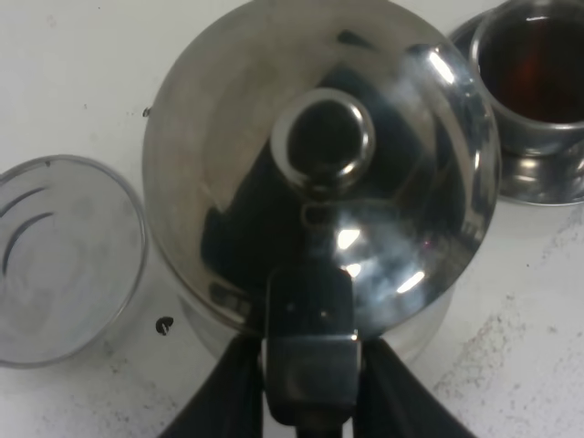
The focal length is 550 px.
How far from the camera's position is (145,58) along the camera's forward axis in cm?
29.0

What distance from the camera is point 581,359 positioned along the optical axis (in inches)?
8.22

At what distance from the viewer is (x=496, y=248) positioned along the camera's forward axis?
0.747ft
